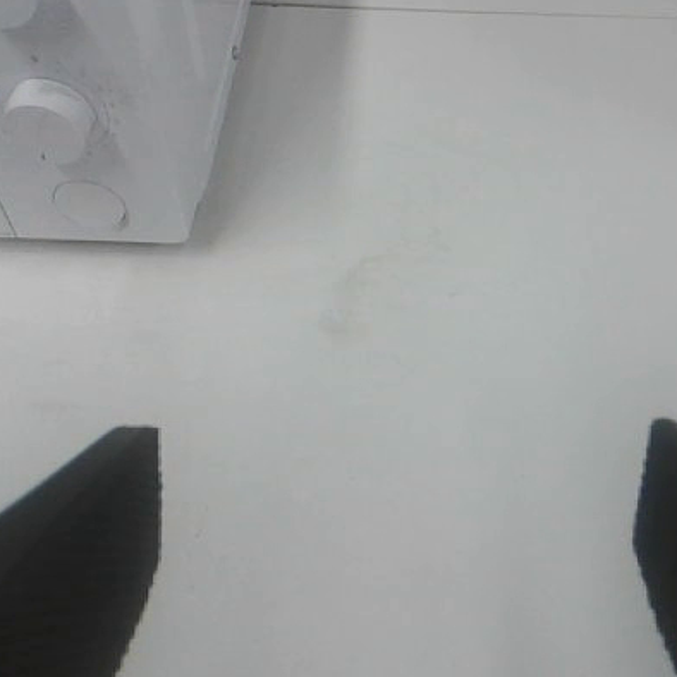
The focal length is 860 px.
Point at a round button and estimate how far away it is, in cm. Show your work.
Position in the image: (93, 208)
Edge pixels: (54, 198), (125, 212)
Size in the image = sqrt((125 - 54)**2 + (212 - 198)**2) = 72 px
Real size ~ 3.4 cm
Depth = focal length * real size / size in the image = 860 * 3.4 / 72 = 40.6 cm
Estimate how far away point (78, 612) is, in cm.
9.0
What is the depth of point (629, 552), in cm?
36.3
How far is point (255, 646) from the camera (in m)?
0.334
